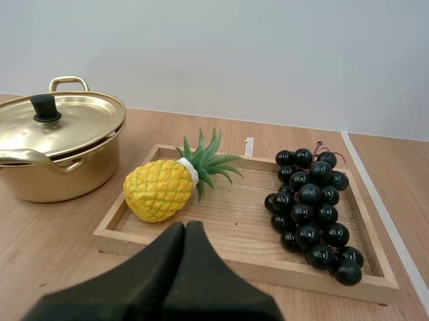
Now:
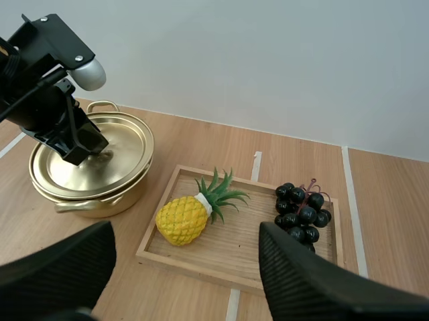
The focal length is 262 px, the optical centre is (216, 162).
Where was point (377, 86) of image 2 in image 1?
[370, 52]
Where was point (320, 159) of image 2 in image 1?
hidden
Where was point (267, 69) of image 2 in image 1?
[252, 42]
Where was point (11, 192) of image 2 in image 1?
out of view
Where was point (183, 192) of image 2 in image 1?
hidden
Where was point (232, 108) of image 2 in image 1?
[217, 95]
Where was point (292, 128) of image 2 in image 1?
[284, 114]
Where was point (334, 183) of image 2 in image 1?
[340, 162]
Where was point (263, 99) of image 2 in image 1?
[250, 80]
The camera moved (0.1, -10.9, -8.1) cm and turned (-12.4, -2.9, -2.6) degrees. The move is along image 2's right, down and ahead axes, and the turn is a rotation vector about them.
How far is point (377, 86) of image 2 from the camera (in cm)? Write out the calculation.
In image 1: (370, 52)
Lens distortion: small
With the camera's turn undone = (370, 52) rotated by (12.4, 2.9, 2.6) degrees = (417, -19)
Parallax in y = -19 − 86 = -105 px
Pixels from centre = -19 − 162 = -181 px
Depth = (focal length × move down − pixels from centre × move ahead) ÷ parallax = (262 × (-10.9) − (-181) × (-8.1)) ÷ (-105) = (-2855.8 − 1466.1) ÷ (-105) = -4321.9 ÷ (-105) = 41.2 cm
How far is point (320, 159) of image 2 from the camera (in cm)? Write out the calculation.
In image 1: hidden, so can't triangulate
Depth by eye ≈ 48.6 cm
